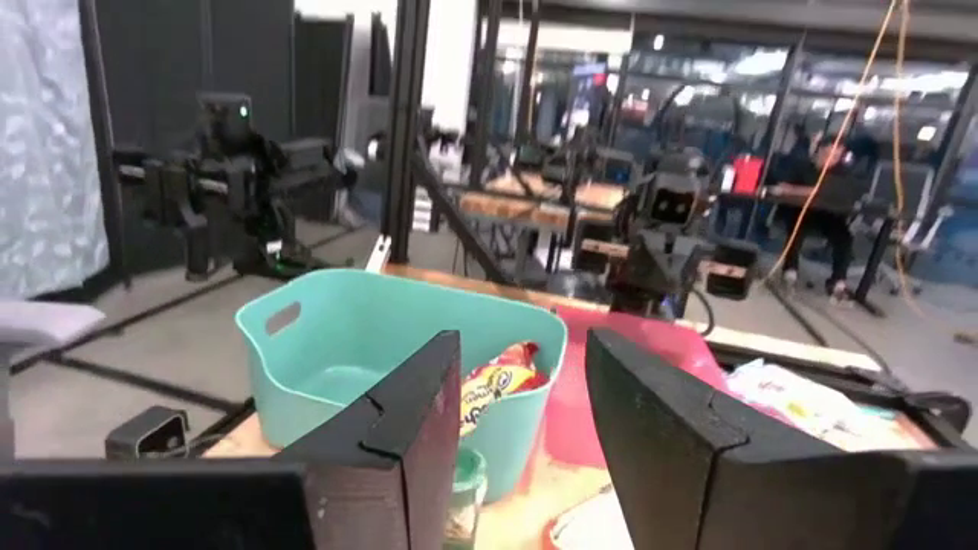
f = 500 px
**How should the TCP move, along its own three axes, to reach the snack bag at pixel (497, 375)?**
left by 0.1 centimeters, then down by 18.2 centimeters, then forward by 28.2 centimeters

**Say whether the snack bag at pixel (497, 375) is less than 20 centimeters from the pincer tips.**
no

